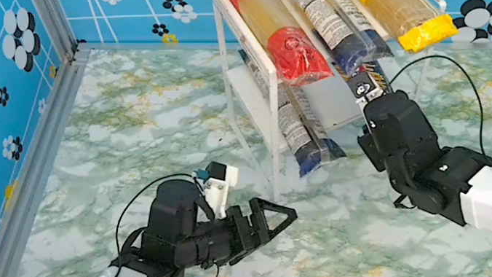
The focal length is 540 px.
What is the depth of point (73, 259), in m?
0.912
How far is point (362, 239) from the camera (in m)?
0.937
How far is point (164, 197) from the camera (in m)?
0.691
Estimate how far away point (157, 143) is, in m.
1.070
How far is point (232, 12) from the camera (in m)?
0.775
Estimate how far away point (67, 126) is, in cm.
109.4
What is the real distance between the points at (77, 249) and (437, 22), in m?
0.704
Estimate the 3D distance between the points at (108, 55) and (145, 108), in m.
0.184
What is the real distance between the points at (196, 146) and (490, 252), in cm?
57.2
